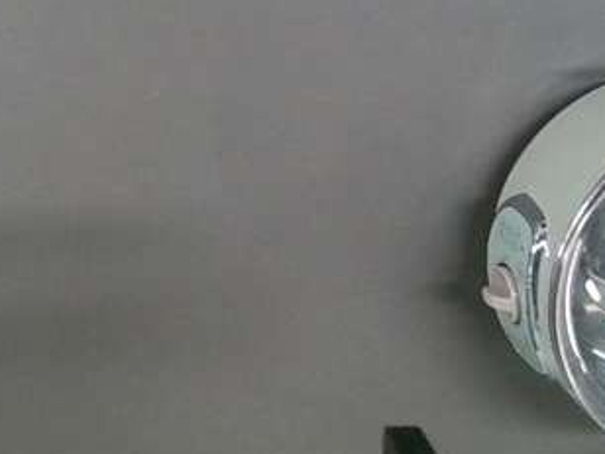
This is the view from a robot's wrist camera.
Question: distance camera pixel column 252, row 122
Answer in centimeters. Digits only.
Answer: 57.2

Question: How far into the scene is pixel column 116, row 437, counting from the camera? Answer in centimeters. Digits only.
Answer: 64.5

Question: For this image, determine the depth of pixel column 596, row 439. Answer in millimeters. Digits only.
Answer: 670

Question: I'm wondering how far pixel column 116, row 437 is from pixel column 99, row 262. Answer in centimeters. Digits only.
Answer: 15.9

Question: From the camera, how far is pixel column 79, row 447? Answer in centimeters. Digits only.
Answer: 64.6

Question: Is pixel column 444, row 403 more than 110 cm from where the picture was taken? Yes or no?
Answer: No.

